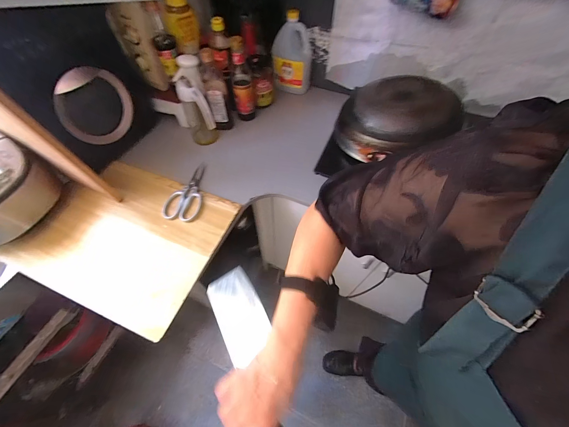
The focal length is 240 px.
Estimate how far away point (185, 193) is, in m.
0.691
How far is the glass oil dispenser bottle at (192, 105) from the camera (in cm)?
75.0
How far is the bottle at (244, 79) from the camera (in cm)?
78.2
